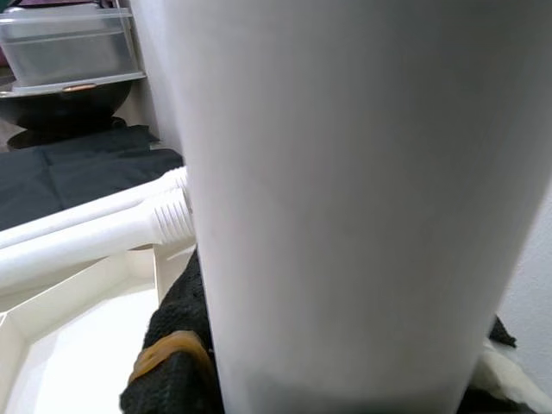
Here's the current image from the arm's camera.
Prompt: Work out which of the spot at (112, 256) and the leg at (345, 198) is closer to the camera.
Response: leg at (345, 198)

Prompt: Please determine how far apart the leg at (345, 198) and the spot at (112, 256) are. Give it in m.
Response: 0.28

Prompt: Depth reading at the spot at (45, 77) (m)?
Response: 0.72

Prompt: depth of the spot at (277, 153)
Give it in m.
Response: 0.05

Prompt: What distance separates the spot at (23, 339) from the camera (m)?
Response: 0.25

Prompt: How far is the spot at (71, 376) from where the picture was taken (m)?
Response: 0.23

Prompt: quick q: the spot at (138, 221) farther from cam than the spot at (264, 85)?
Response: Yes

